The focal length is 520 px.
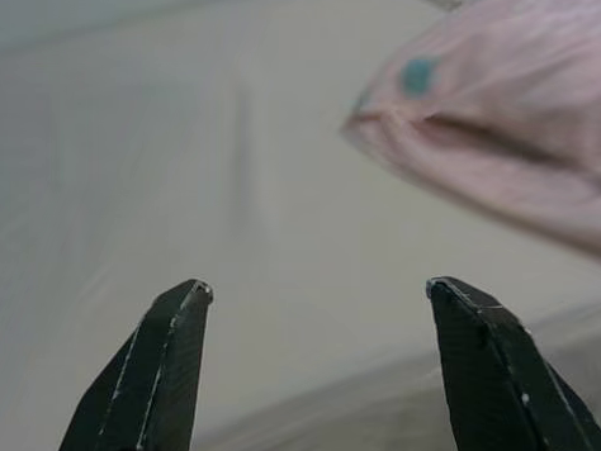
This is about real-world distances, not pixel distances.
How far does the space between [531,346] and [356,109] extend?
1.839ft

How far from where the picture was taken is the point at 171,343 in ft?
0.27

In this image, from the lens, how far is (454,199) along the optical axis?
1.820 feet

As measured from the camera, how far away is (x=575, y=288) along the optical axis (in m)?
0.48

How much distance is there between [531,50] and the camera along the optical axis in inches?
21.14

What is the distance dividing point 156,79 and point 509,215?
0.59m

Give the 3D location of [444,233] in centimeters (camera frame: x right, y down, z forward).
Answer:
(14.6, 0.9, 52.8)

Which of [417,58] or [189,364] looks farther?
[417,58]

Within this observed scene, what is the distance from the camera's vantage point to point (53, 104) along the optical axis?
83.2cm

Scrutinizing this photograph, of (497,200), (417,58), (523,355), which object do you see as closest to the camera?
(523,355)

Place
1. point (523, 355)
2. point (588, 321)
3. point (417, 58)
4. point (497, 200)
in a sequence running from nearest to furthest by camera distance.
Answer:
1. point (523, 355)
2. point (588, 321)
3. point (497, 200)
4. point (417, 58)

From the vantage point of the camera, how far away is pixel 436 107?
583 millimetres

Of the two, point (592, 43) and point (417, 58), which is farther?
point (417, 58)

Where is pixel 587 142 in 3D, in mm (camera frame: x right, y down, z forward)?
(281, -81, 514)

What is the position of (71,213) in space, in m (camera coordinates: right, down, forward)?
(-0.293, -0.015, 0.650)

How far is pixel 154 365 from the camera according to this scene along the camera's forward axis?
77mm

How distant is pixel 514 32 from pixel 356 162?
21.3 centimetres

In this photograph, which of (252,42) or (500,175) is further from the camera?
(252,42)

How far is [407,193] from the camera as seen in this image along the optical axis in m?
0.57

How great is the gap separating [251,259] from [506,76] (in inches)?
12.79

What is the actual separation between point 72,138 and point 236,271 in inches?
16.37

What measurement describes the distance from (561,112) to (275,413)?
1.308 feet

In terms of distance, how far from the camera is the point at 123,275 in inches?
21.70
